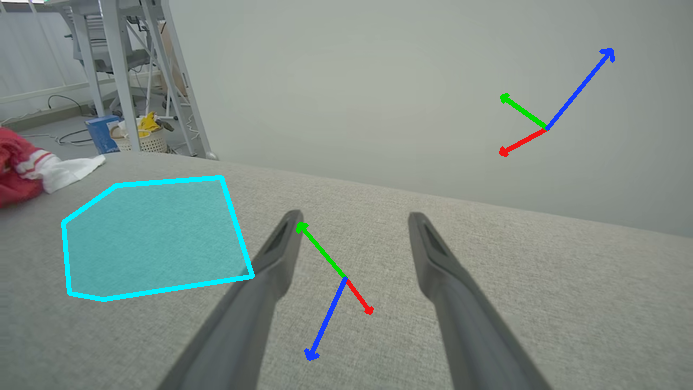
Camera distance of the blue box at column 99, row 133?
1.405 meters
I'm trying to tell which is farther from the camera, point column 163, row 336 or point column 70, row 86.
point column 70, row 86
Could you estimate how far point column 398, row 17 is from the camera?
0.418 meters
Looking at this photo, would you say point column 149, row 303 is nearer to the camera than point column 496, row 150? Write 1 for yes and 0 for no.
1
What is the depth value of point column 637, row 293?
0.182 meters
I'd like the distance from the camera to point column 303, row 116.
0.582 meters
